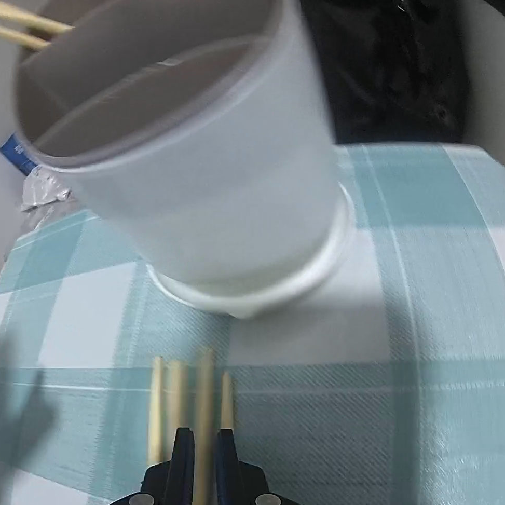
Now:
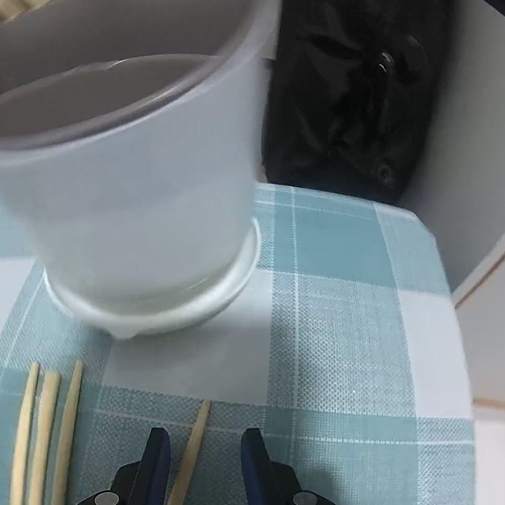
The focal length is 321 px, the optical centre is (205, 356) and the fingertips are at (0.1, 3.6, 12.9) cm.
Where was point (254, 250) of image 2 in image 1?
[347, 212]
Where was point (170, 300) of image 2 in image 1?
[282, 272]
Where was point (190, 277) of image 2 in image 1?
[295, 247]
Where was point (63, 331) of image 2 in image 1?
[181, 323]
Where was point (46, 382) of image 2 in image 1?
[172, 373]
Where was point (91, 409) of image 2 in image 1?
[222, 392]
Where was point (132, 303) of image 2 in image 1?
[245, 282]
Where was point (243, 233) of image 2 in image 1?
[334, 198]
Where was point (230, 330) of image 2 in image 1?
[344, 291]
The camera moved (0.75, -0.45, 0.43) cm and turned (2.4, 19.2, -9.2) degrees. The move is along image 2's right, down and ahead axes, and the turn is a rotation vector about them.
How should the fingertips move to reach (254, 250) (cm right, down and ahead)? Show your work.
Match in image 1: (347, 212)
Lens distortion: too large to triangulate
Depth ~ 15.9 cm
Right of the camera ~ 2.5 cm
Down from the camera ~ -5.5 cm
From the fingertips = (right, down, depth) - fingertips = (2.5, -5.5, 15.9) - (0.1, 3.6, 12.9) = (2.4, -9.1, 3.0) cm
Between the fingers? no
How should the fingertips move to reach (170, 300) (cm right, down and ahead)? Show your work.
Match in image 1: (282, 272)
Lens distortion: too large to triangulate
Depth ~ 14.2 cm
Right of the camera = (x - centre x) * depth / focal length = (170 - 205) * 14.2 / 321 = -1.5 cm
Down from the camera = (y - centre y) * depth / focal length = (300 - 356) * 14.2 / 321 = -2.5 cm
From the fingertips = (right, down, depth) - fingertips = (-1.5, -2.5, 14.2) - (0.1, 3.6, 12.9) = (-1.6, -6.1, 1.3) cm
Between the fingers? no
